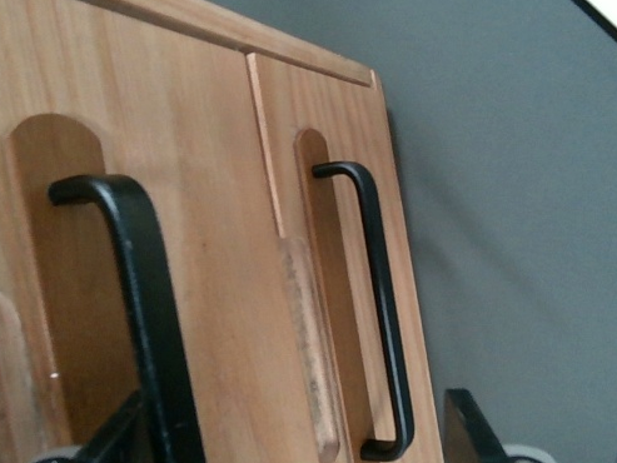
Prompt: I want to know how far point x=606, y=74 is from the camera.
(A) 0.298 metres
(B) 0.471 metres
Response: (A) 0.298 metres

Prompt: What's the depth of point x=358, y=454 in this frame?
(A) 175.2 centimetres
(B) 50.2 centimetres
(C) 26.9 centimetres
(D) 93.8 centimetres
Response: (C) 26.9 centimetres

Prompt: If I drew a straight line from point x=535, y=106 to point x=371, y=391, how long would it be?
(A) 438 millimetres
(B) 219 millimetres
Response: (B) 219 millimetres

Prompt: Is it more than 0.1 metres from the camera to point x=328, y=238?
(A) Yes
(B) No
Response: (A) Yes

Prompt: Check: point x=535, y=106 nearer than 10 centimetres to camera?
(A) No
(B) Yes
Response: (A) No

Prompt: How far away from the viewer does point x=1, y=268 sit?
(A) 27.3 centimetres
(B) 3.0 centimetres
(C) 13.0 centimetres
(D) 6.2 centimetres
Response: (C) 13.0 centimetres

